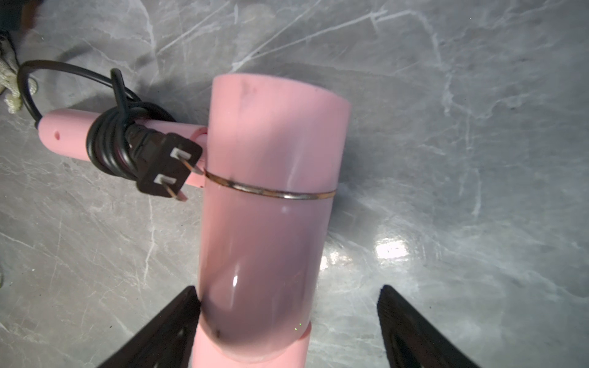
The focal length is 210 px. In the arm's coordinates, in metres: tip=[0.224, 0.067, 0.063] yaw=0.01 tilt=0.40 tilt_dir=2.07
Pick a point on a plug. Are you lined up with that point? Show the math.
Plug: pixel (164, 155)
Where the gripper would land: (289, 297)
Offset right in the image ~ -0.051 m
Offset up in the image ~ 0.061 m
Image right, in the arm's axes = (cos(yaw), sin(yaw)) = (cos(0.01), sin(0.01)) = (1.000, 0.010)
Image up, in the arm's axes = (-sin(yaw), cos(yaw)) = (-0.010, 1.000)
Move = offset right * image right + offset up * image up = -0.051 * (1.000, 0.010) + 0.061 * (-0.010, 1.000) = (-0.052, 0.060) m
New position = tip + move = (0.224, 0.067) + (-0.052, 0.060) = (0.172, 0.127) m
Length of the move = sqrt((-0.052)**2 + 0.060**2) = 0.079 m
Lined up (within 0.02 m)? 0.079 >= 0.02, so no
